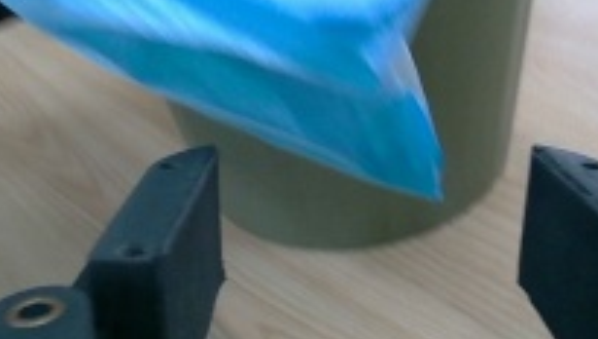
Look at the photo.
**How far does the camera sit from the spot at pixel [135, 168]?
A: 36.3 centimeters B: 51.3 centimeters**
A

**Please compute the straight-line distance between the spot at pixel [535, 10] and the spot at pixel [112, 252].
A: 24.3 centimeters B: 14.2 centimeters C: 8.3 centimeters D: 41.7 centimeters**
D

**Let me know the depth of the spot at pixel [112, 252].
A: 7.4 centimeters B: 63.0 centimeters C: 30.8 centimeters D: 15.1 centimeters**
A

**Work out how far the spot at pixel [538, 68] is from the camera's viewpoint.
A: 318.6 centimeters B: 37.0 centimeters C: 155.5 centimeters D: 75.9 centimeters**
B

